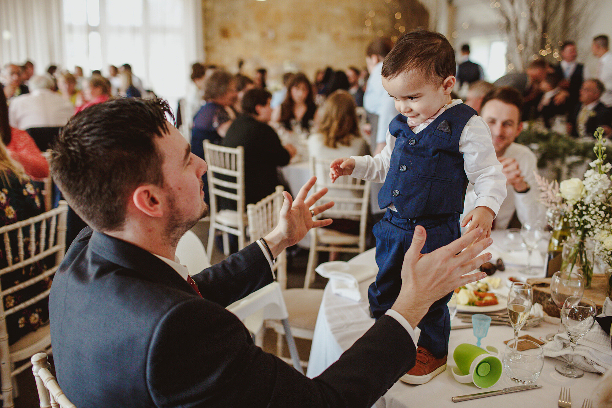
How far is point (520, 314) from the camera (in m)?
1.090
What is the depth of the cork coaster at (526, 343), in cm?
104.5
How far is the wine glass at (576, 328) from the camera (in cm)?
103.2
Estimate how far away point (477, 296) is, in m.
1.358
